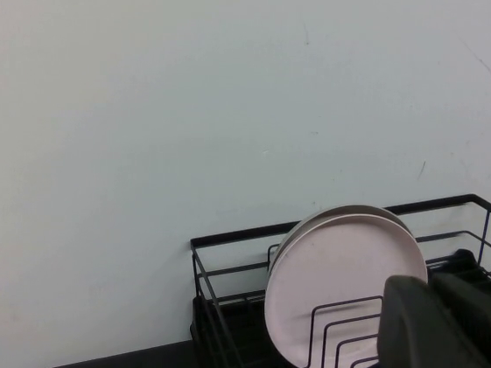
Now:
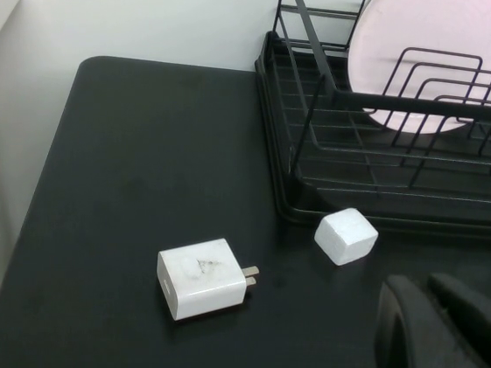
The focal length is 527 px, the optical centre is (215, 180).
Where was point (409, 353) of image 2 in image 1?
on the gripper
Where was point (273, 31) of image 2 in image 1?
[198, 297]
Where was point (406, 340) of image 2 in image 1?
on the gripper
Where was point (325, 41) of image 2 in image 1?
[247, 291]
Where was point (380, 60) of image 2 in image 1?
[296, 318]
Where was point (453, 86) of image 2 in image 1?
[369, 322]
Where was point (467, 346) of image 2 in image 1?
on the gripper
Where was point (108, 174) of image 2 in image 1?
out of view
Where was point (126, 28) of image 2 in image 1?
[61, 333]
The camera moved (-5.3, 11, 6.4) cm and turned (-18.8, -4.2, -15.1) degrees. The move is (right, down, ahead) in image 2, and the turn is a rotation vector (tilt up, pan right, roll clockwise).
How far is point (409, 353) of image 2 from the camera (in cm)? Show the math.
Same point in image 1: it moves with the camera, so can't triangulate
Depth ≈ 8.2 cm
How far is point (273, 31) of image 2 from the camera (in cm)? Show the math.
Same point in image 1: (198, 297)
Lens distortion: small
Without the rotation = (198, 297) rotated by (18.8, 4.2, 15.1) degrees = (230, 121)
Parallax in y = 121 − 31 = 90 px
Pixels from centre = 121 − 180 = -59 px
Depth = (focal length × move down − pixels from centre × move ahead) ÷ parallax = (527 × 11 − (-59) × 6.4) ÷ 90 = (5797 − (-377.6)) ÷ 90 = 6174.6 ÷ 90 = 68.6 cm
